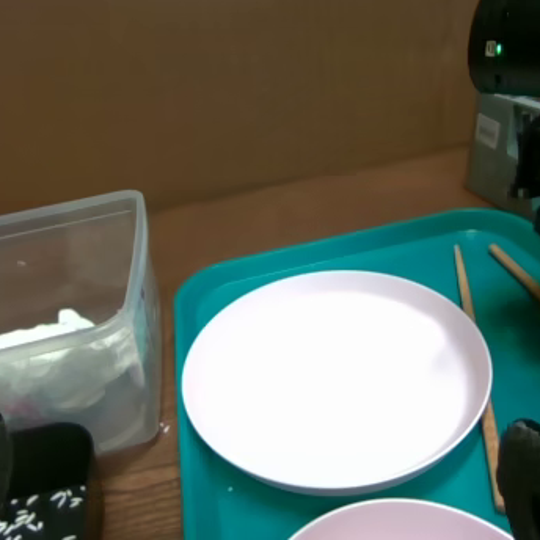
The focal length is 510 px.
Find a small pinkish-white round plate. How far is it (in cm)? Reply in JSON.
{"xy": [390, 514], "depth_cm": 20.0}
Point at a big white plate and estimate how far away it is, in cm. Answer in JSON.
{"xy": [338, 369], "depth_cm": 33.2}
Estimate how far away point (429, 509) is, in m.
0.196
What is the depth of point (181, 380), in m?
0.321
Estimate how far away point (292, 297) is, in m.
0.390
